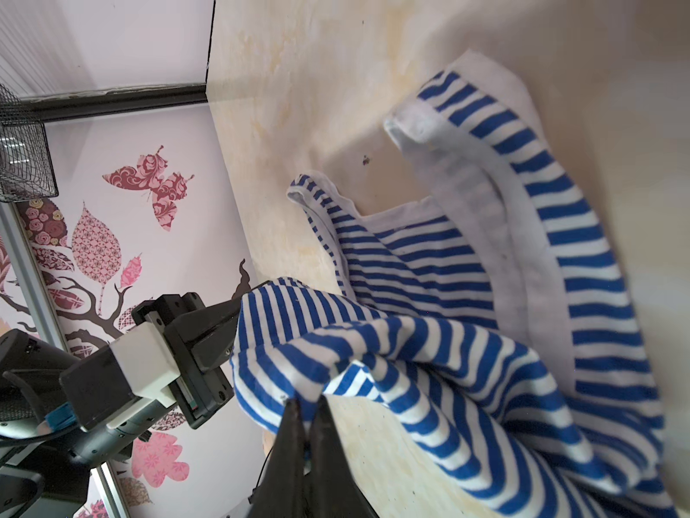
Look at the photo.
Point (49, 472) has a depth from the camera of 20.6 cm.
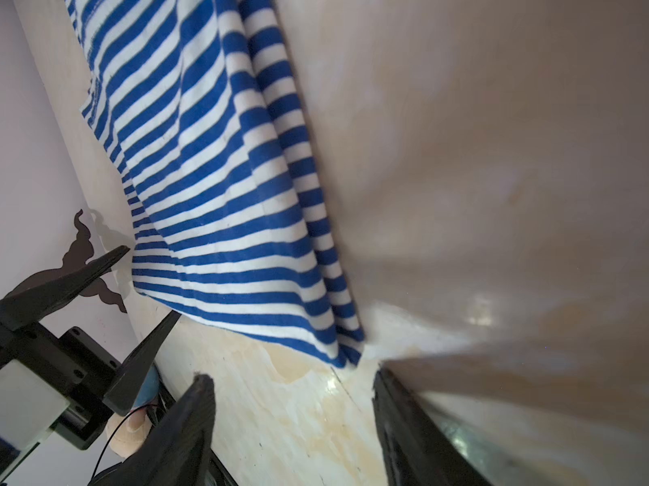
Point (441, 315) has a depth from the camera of 7.9 cm.
